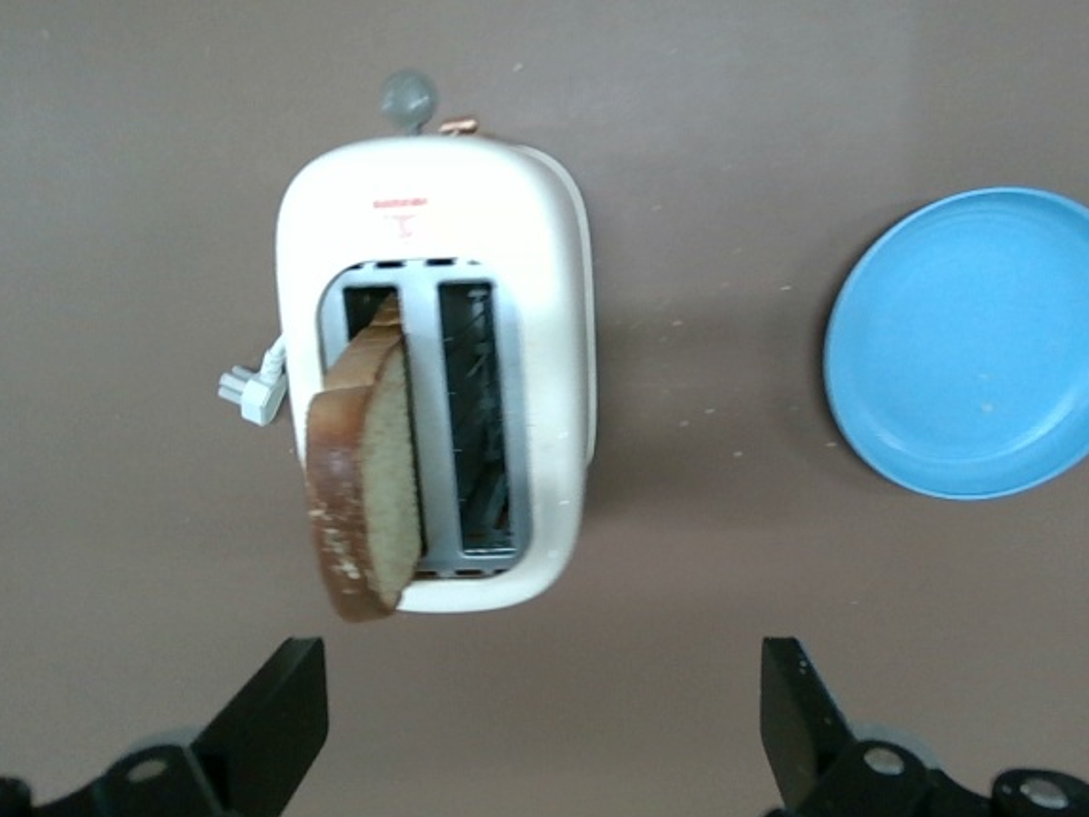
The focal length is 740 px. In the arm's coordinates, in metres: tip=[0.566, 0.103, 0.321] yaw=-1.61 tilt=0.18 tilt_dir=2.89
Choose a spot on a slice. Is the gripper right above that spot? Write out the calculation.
Slice: pixel (364, 513)
Going straight down, the gripper lands at: (585, 401)
Gap right in the picture ≈ -0.075 m
Gap up in the picture ≈ -0.012 m
Picture right, in the arm's axes = (cos(yaw), sin(yaw)) = (cos(-1.61), sin(-1.61)) = (-0.039, -0.999)
Picture up, in the arm's axes = (-sin(yaw), cos(yaw)) = (0.999, -0.039)
Move = gap right * picture right + gap up * picture up = -0.075 * (-0.039, -0.999) + (-0.012) * (0.999, -0.039) = (-0.009, 0.075) m
New position = tip + move = (0.566, 0.103) + (-0.009, 0.075) = (0.557, 0.178) m
Length of the move = sqrt((-0.009)^2 + 0.075^2) = 0.076 m
Lined up (within 0.02 m)? 0.076 >= 0.02, so no
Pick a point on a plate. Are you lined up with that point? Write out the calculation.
Plate: pixel (987, 347)
Going straight down, the gripper lands at: (585, 401)
Gap right in the picture ≈ 0.252 m
Gap up in the picture ≈ -0.010 m (as if seen from straight overhead; perspective puts the point's pixel above the landing spot)
Picture right, in the arm's axes = (cos(yaw), sin(yaw)) = (cos(-1.61), sin(-1.61)) = (-0.039, -0.999)
Picture up, in the arm's axes = (-sin(yaw), cos(yaw)) = (0.999, -0.039)
Move = gap right * picture right + gap up * picture up = 0.252 * (-0.039, -0.999) + (-0.010) * (0.999, -0.039) = (-0.020, -0.251) m
New position = tip + move = (0.566, 0.103) + (-0.020, -0.251) = (0.546, -0.148) m
Length of the move = sqrt((-0.020)^2 + (-0.251)^2) = 0.252 m
Lined up (within 0.02 m)? 0.252 >= 0.02, so no
